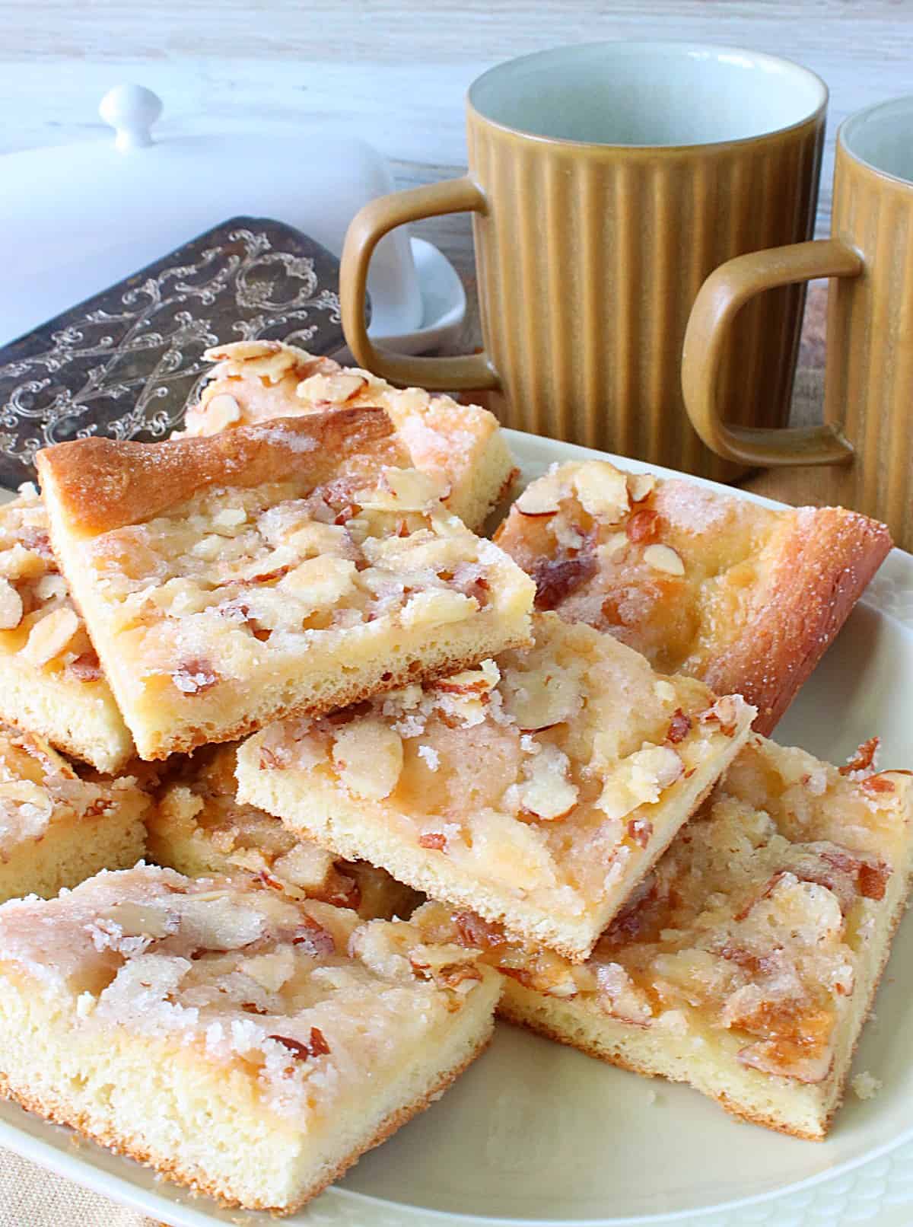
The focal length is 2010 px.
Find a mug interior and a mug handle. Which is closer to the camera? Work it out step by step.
Mug interior: pixel (648, 94), depth: about 48.1 cm
Mug handle: pixel (713, 344), depth: about 41.9 cm
Depths: 41.9 < 48.1
Answer: mug handle
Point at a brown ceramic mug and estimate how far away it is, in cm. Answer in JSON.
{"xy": [618, 238], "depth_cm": 44.3}
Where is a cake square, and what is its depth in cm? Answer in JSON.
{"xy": [507, 779], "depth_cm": 35.4}
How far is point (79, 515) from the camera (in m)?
0.373
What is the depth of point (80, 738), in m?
0.377
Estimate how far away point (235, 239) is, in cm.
53.9
